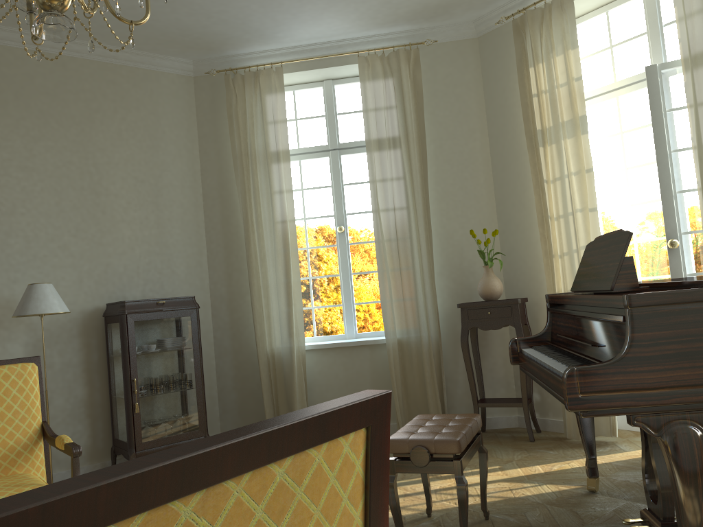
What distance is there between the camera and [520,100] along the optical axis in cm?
493

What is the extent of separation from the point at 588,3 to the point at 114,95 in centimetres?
403

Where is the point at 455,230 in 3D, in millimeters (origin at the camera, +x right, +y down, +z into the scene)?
(931, -298, 5448)

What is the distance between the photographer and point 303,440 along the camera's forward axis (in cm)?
74

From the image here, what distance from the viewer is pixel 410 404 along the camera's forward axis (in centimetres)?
532

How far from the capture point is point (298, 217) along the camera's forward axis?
5.95m

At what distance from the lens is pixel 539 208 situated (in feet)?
16.0

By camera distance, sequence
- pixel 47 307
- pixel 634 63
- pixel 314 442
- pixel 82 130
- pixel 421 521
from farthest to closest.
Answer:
pixel 82 130 → pixel 634 63 → pixel 47 307 → pixel 421 521 → pixel 314 442

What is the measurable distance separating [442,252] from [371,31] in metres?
2.07

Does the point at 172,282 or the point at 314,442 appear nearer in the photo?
the point at 314,442

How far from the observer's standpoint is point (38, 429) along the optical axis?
300 cm

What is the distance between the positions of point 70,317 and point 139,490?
4.85m

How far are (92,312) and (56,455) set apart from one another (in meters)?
1.15

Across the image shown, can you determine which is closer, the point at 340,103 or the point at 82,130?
the point at 82,130

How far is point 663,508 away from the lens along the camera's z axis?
2.76 meters

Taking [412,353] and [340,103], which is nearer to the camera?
[412,353]

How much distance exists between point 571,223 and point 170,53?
3.79m

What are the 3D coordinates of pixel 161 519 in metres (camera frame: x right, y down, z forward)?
(-0.18, 0.25, 0.59)

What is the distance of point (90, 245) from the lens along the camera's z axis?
5.08 m

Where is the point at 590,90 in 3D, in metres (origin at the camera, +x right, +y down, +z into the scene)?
(1.97, -1.42, 5.02)

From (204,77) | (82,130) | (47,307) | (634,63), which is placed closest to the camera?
(47,307)

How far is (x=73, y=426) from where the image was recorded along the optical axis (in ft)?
15.9

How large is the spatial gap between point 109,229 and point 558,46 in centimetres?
394
